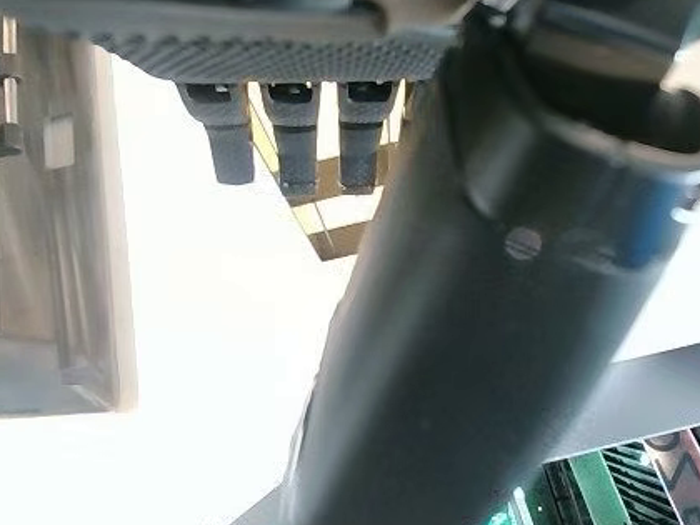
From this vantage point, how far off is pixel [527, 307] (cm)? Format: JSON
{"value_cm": 5.8}

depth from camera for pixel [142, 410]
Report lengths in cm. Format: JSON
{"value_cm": 34.3}

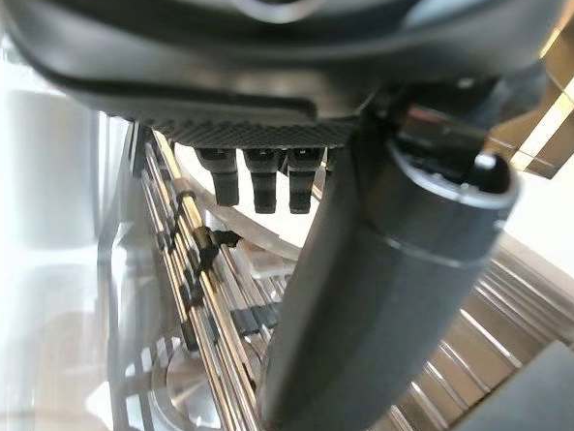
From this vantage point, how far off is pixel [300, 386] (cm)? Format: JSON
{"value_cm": 7.0}

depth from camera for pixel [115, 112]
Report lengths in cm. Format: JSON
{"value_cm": 5.6}

